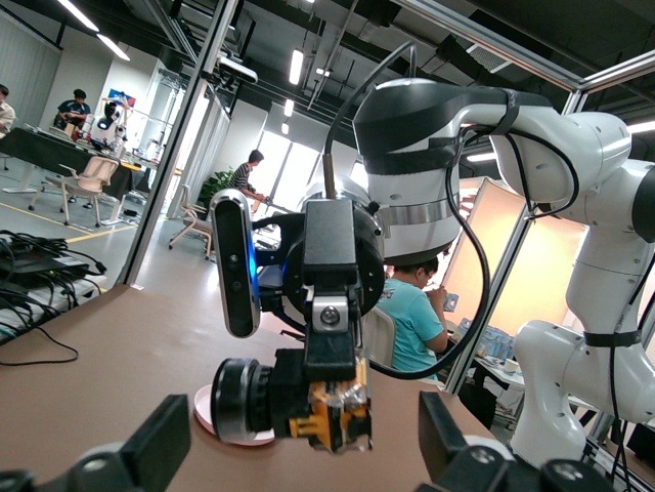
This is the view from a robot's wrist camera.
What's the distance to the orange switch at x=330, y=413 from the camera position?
It's about 19.9 cm away.

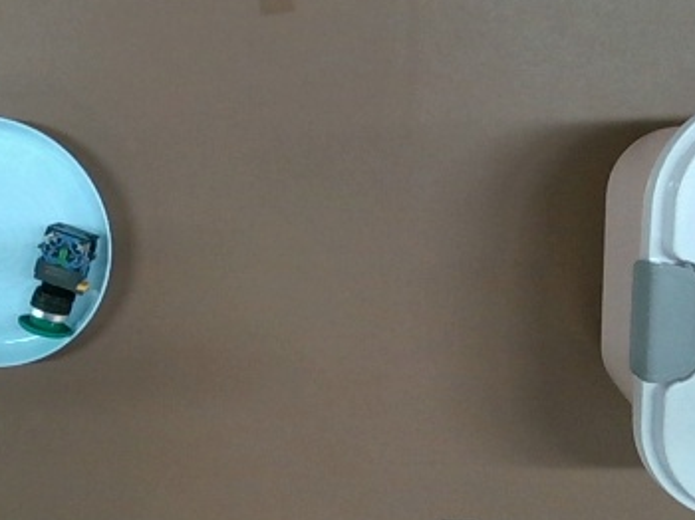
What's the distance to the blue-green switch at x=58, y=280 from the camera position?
It's about 52.6 cm away.

